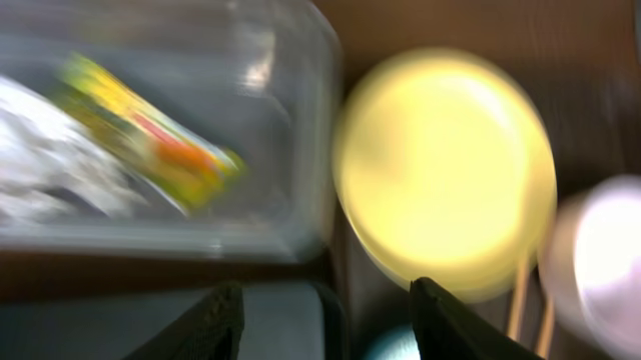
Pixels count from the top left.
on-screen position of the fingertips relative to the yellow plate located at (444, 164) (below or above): Below.
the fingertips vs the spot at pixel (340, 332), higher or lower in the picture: Higher.
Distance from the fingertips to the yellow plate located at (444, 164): 8.3 inches.
